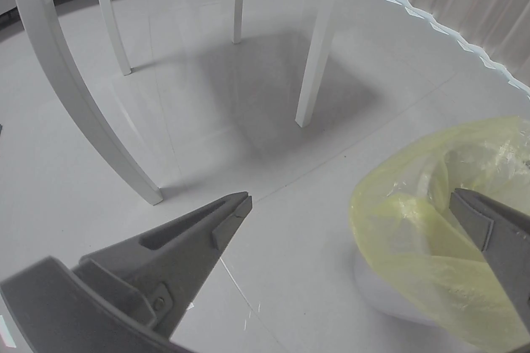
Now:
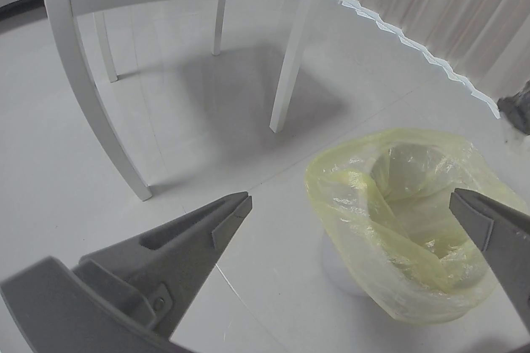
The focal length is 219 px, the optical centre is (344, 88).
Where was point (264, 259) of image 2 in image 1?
[287, 273]
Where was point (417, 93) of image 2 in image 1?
[453, 82]
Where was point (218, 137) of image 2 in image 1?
[238, 132]
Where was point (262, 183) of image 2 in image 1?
[287, 185]
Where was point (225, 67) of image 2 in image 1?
[246, 56]
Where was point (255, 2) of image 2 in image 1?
out of view
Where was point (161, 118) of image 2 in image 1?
[176, 112]
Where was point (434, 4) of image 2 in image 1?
out of view
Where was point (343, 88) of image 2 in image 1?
[375, 76]
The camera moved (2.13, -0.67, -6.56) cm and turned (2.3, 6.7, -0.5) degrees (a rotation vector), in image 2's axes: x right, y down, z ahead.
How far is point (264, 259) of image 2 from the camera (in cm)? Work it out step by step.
In image 1: (287, 273)
Lens distortion: too large to triangulate
Estimated depth ≈ 30.7 cm
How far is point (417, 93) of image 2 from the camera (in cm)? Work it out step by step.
In image 1: (453, 82)
Lens distortion: too large to triangulate
Estimated depth ≈ 97.6 cm
